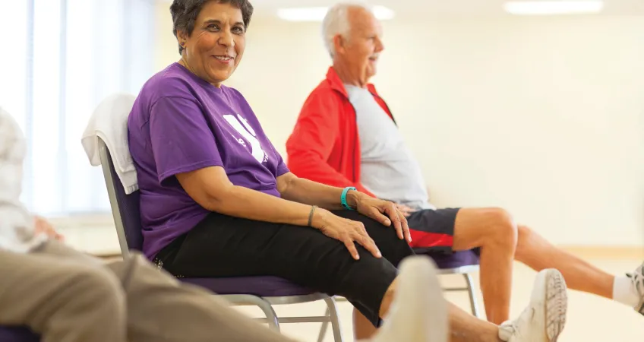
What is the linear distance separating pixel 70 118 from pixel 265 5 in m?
2.60

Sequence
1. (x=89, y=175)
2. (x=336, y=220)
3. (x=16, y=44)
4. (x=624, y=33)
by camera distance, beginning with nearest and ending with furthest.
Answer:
(x=336, y=220) → (x=16, y=44) → (x=89, y=175) → (x=624, y=33)

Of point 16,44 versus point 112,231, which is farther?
point 112,231

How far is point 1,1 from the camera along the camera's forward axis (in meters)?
4.75

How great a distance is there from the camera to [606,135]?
7.68m

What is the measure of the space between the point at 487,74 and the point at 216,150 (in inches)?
266

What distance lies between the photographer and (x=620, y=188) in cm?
766

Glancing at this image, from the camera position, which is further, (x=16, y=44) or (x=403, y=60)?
(x=403, y=60)

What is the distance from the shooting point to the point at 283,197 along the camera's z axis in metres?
1.95

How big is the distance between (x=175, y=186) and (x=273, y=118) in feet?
21.6

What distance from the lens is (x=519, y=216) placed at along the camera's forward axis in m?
7.82

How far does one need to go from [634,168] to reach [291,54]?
3.96 meters

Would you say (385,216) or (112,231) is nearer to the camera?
(385,216)

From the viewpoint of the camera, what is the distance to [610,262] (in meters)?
7.12

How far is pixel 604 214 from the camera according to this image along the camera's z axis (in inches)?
302

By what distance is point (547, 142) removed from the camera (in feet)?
25.5

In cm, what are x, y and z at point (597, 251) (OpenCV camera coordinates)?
(299, 87, 772)

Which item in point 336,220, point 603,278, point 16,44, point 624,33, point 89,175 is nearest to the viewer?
point 336,220

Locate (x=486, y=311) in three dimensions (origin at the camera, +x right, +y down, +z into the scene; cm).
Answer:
(46, 40, 200)

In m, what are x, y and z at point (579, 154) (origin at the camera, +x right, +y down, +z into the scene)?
(2.80, -0.18, 7.72)

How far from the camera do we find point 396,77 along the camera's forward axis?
315 inches

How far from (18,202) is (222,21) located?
0.84m

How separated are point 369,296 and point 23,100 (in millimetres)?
4230
